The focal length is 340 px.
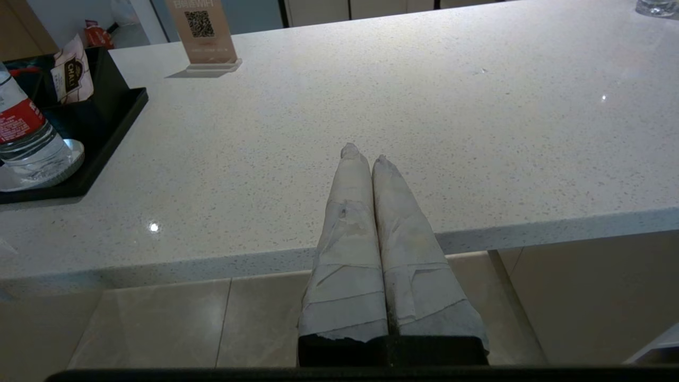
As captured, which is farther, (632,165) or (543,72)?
(543,72)

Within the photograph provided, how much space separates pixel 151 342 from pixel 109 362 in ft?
0.465

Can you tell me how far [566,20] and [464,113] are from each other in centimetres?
39.8

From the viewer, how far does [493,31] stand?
2.108 ft

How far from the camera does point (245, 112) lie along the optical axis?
52.2 centimetres

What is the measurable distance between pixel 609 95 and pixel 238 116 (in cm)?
53.4

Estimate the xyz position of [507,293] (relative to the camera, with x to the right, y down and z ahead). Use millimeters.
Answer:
(594, 353, 1213)

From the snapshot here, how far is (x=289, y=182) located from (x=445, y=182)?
0.180 m

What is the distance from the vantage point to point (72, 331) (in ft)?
3.873

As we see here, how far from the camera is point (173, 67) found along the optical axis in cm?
66.5

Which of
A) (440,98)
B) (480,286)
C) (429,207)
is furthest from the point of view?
(480,286)

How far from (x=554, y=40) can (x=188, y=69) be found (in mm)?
677

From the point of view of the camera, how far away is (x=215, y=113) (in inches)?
20.94

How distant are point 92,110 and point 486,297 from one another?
123.6cm

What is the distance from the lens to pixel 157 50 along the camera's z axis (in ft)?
2.432

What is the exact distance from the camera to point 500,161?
39.9 centimetres

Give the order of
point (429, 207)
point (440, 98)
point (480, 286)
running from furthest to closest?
point (480, 286), point (440, 98), point (429, 207)

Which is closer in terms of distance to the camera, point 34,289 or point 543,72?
point 34,289

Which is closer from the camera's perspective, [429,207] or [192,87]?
[429,207]

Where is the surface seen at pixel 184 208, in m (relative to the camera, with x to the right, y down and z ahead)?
(-0.182, 0.016, 0.395)

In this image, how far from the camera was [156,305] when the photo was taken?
4.286 feet

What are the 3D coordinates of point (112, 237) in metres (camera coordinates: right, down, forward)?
(-0.254, 0.047, 0.375)

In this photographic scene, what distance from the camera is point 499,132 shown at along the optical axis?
0.433m
